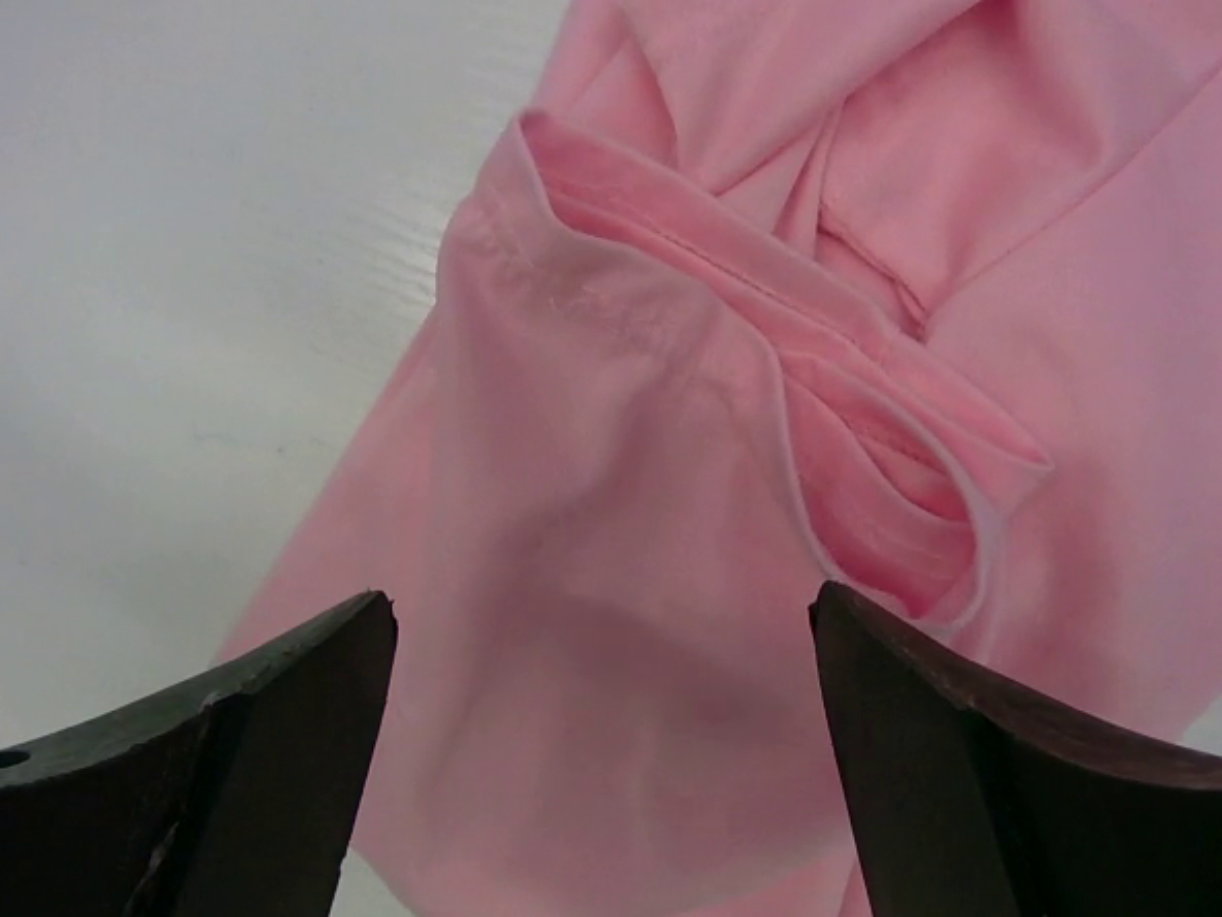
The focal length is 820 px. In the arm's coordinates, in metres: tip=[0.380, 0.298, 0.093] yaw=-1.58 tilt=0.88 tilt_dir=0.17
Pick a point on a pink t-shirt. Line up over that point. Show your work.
Pink t-shirt: pixel (890, 298)
Going straight down, the gripper lands at: (653, 579)
Offset right in the image ~ 0.055 m
Offset up in the image ~ 0.065 m
Image right, in the arm's axes = (cos(yaw), sin(yaw)) = (cos(-1.58), sin(-1.58)) = (-0.009, -1.000)
Image up, in the arm's axes = (-sin(yaw), cos(yaw)) = (1.000, -0.009)
Move = offset right * image right + offset up * image up = 0.055 * (-0.009, -1.000) + 0.065 * (1.000, -0.009) = (0.065, -0.056) m
Goal = tip + move = (0.380, 0.298) + (0.065, -0.056) = (0.445, 0.242) m
Length of the move = sqrt(0.065**2 + (-0.056)**2) = 0.086 m
Lined up to begin with (within 0.02 m)? 0.086 >= 0.02, so no
